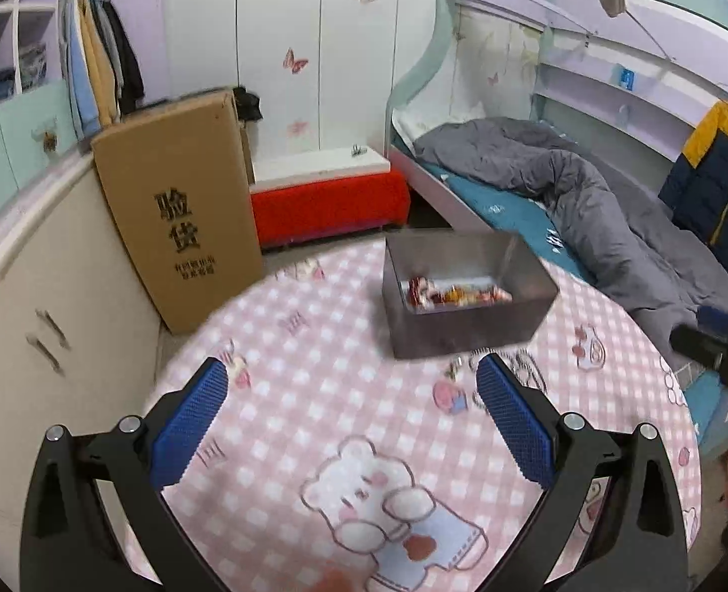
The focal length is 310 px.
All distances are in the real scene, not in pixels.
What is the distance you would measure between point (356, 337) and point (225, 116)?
28.55 inches

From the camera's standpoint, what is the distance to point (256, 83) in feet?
3.772

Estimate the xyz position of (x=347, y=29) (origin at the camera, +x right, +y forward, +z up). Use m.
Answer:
(-0.065, 1.085, 1.275)

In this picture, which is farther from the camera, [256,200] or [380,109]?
[380,109]

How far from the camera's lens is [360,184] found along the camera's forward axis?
4.422 feet

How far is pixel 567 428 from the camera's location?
0.217 ft

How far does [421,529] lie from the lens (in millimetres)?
165

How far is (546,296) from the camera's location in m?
0.228

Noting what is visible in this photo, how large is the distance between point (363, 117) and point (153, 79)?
1.099m

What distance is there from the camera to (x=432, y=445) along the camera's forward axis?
0.695ft

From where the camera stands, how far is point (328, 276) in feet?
1.104

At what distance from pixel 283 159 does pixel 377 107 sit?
581 millimetres

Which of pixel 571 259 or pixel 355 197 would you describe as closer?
pixel 571 259

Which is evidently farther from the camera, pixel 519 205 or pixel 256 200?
pixel 256 200

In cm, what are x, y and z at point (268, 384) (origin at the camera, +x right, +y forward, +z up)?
(-7.9, 24.3, -7.5)

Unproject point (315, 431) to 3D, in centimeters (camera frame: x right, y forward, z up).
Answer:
(-3.6, 21.7, -10.3)

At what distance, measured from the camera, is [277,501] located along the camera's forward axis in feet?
0.575

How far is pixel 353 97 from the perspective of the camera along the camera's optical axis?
1.364 m

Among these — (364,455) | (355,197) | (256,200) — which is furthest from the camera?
(355,197)

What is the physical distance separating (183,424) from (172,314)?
1175 mm

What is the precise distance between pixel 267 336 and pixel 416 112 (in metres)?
1.627

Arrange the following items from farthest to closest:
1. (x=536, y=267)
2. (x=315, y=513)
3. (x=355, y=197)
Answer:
1. (x=355, y=197)
2. (x=536, y=267)
3. (x=315, y=513)

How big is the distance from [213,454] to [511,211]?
1.151 metres
